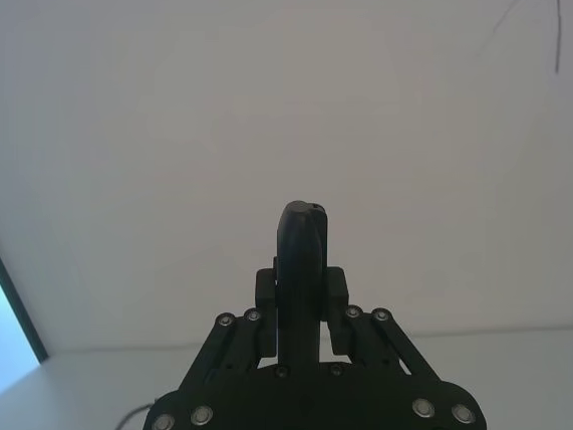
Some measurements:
Estimate the camera's range to the spot at pixel <191, 130>.
22.0in

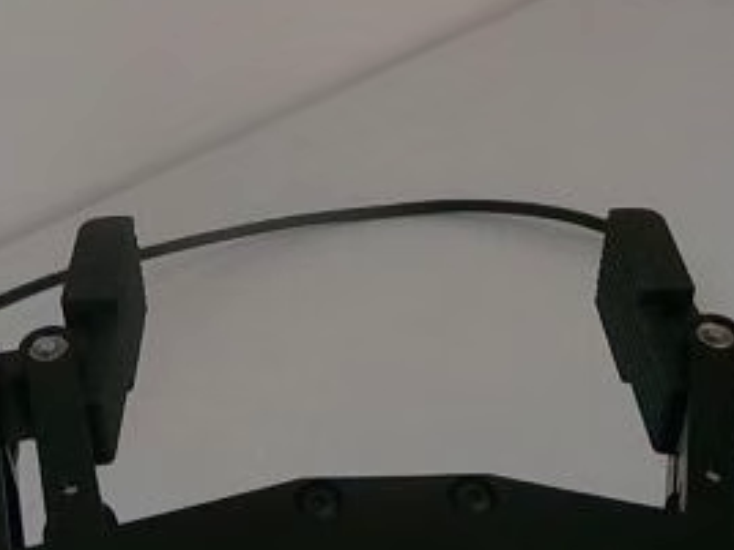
Estimate the camera's range to the spot at pixel <283, 398>.
14.1in

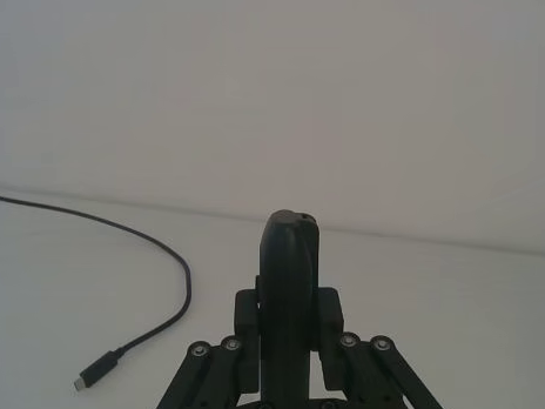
Estimate the camera's range to the spot at pixel <367, 187>.
21.3in

